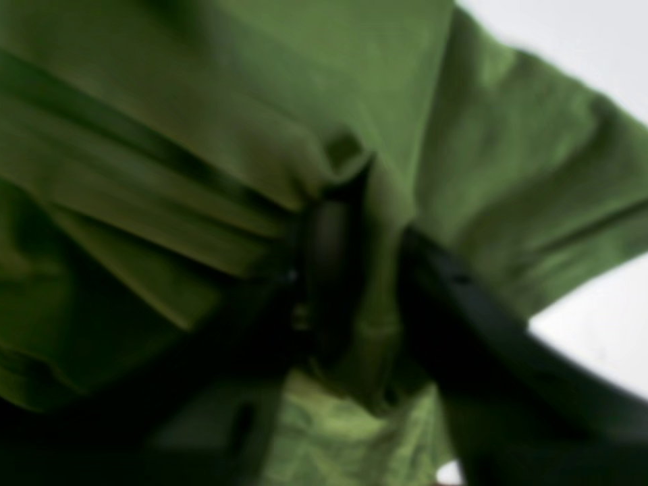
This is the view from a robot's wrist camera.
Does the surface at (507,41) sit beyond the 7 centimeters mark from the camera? Yes
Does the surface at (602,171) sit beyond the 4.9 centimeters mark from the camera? Yes
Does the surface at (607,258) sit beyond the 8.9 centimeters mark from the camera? Yes
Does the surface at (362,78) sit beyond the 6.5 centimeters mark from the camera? Yes
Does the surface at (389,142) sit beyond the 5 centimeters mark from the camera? Yes
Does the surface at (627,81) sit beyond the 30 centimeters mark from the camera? No
